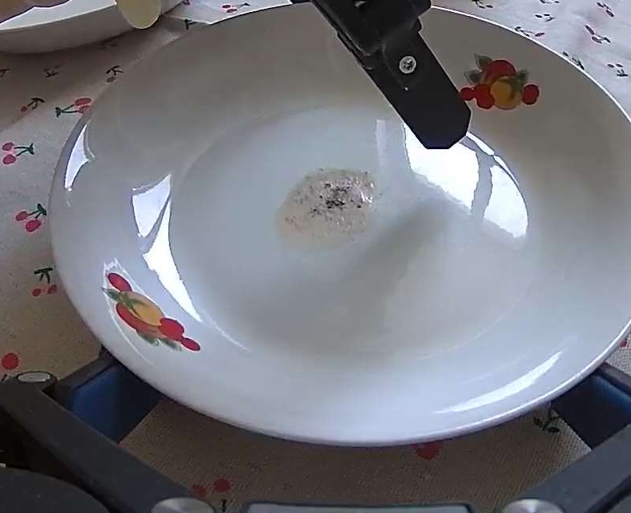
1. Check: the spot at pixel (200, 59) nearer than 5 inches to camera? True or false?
false
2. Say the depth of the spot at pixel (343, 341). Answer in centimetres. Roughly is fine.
14 centimetres
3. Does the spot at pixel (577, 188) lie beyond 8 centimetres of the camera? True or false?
true
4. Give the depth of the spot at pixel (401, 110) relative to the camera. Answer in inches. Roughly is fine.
6 inches
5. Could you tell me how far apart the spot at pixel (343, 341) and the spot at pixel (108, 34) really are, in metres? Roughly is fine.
0.21 metres
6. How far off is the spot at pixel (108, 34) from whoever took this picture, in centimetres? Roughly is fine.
27 centimetres
